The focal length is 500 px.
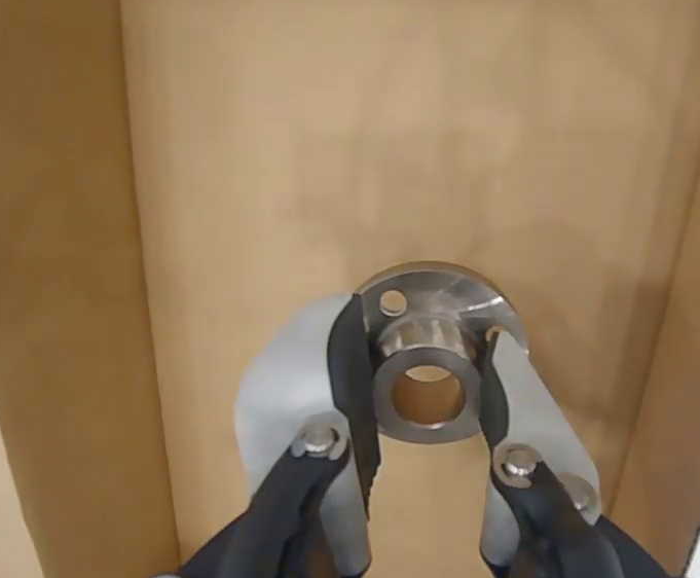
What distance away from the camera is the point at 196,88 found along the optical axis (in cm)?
18.4

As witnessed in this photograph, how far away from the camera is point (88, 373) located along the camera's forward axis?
0.627ft

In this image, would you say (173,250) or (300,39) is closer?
(300,39)

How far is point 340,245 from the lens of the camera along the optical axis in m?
0.18

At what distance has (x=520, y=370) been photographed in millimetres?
112

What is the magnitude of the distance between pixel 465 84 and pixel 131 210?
0.13m

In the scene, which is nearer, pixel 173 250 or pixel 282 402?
pixel 282 402

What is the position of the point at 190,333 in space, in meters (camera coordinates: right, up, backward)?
(-0.066, -0.019, -0.209)

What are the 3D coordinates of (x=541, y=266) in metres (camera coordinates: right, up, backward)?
(0.061, 0.007, -0.155)

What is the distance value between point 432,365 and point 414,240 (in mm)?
51

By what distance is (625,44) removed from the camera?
0.443 feet

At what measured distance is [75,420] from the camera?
7.40 inches

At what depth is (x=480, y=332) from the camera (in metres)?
0.14

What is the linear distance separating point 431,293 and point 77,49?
0.469 feet

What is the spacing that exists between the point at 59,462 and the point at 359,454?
138 mm

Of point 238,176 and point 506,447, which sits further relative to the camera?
point 238,176

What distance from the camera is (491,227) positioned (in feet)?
0.52

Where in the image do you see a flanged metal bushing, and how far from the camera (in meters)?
[422, 359], 0.130 meters
